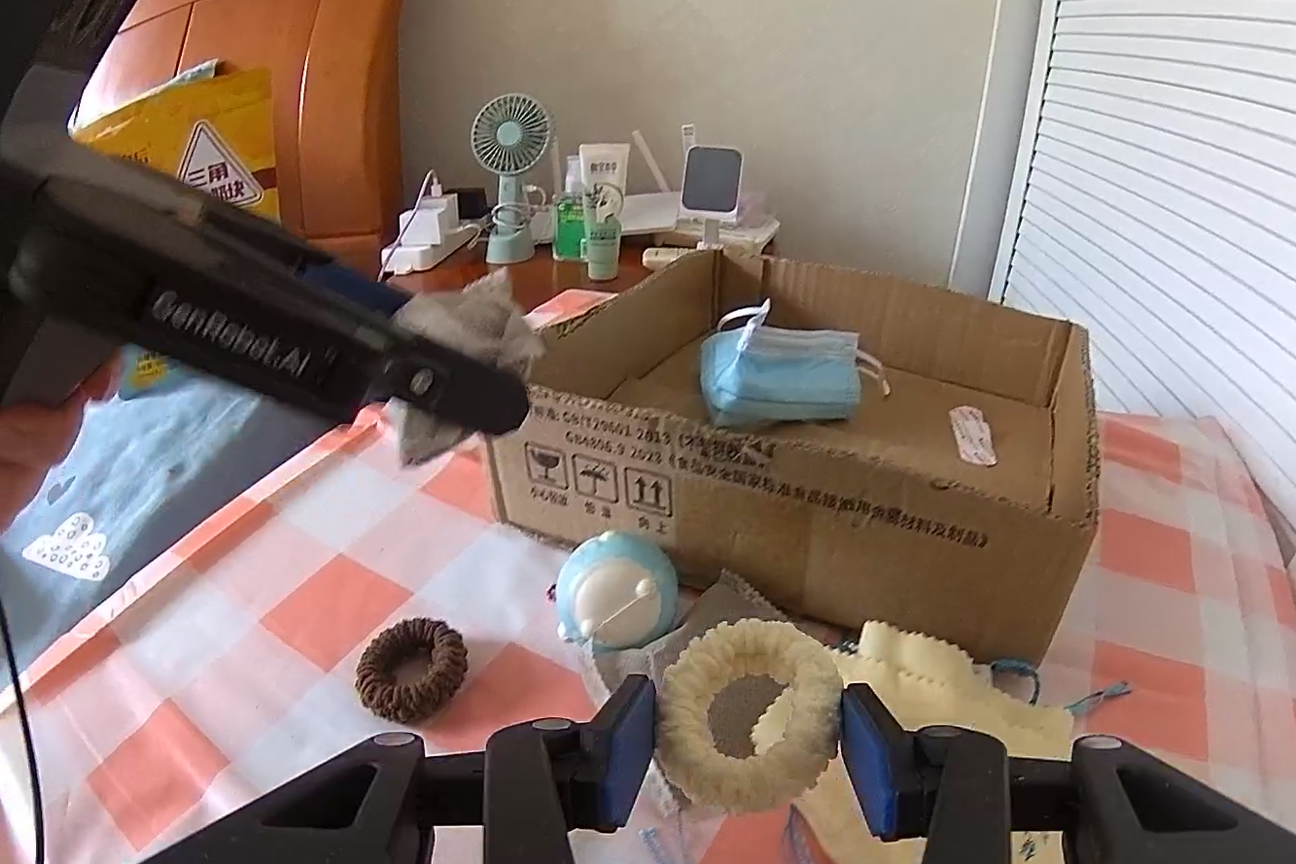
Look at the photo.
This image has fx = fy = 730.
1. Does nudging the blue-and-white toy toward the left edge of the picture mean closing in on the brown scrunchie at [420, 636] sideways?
yes
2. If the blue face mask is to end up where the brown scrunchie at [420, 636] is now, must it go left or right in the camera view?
left
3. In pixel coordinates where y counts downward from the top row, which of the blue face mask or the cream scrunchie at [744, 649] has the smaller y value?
the blue face mask
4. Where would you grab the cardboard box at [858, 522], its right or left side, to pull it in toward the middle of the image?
left
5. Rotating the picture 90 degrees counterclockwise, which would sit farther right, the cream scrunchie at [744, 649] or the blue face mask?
the cream scrunchie
